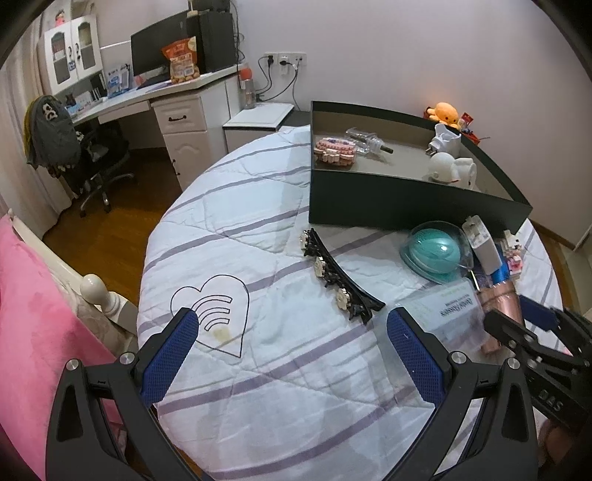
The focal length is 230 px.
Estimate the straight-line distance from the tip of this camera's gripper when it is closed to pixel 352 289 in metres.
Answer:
0.054

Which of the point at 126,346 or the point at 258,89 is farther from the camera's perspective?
the point at 258,89

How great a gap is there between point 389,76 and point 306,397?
1436 millimetres

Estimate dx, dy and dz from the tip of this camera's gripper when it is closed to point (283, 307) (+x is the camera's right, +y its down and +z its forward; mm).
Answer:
(-5, 11, 30)

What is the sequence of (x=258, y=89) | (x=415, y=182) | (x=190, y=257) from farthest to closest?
(x=258, y=89), (x=190, y=257), (x=415, y=182)

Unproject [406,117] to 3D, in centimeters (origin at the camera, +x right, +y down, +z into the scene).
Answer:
(19.9, -21.6, 31.0)

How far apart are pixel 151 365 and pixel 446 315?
0.550ft

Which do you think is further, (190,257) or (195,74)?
(195,74)

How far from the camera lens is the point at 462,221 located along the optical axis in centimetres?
18.1

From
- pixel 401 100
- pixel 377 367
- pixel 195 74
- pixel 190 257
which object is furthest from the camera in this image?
pixel 401 100

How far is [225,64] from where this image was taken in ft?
3.033

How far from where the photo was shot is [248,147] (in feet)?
1.028

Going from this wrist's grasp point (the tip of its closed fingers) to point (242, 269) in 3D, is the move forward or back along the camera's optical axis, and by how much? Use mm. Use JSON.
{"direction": "forward", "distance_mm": 50}

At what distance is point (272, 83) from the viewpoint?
3.737 ft

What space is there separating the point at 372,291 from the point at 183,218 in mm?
194

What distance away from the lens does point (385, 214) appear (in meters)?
0.190

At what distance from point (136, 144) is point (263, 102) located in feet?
4.594

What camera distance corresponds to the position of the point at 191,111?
852 mm

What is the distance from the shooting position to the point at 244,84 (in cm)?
106.1

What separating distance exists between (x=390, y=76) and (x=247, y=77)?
0.817 meters

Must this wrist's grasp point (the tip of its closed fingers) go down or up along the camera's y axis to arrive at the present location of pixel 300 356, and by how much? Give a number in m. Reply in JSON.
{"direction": "down", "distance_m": 0.039}

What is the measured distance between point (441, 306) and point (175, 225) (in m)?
0.243

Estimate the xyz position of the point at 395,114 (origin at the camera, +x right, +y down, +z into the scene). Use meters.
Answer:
(0.178, -0.219, 0.310)

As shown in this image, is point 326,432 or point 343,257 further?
point 343,257

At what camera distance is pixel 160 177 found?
59.26 inches

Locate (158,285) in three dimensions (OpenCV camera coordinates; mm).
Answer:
(-112, 35, 168)

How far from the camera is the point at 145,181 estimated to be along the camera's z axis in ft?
4.889
